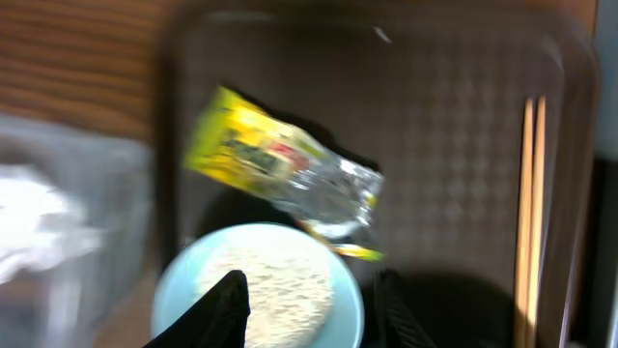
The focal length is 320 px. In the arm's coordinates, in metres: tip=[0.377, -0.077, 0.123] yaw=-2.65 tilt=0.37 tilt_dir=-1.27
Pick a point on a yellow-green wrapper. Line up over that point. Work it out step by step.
Yellow-green wrapper: at (281, 174)
Spot straight below the gripper: (297, 208)
Error right in the image ≈ -0.011 m
Error up in the image ≈ 0.023 m
Image right, in the arm's axes = (cos(yaw), sin(yaw)) = (cos(-2.65), sin(-2.65)) = (-0.882, -0.472)
Image up, in the arm's axes = (-sin(yaw), cos(yaw)) = (0.472, -0.882)
Move = error right × image right + error up × image up = -0.011 × (-0.882, -0.472) + 0.023 × (0.472, -0.882) = (0.021, -0.015) m
Goal = tip + move = (0.377, -0.077) + (0.021, -0.015) = (0.398, -0.092) m
Length of the move = √(0.021² + (-0.015)²) = 0.026 m
Lined up before moving (within 0.02 m)? 0.026 ≥ 0.02, so no
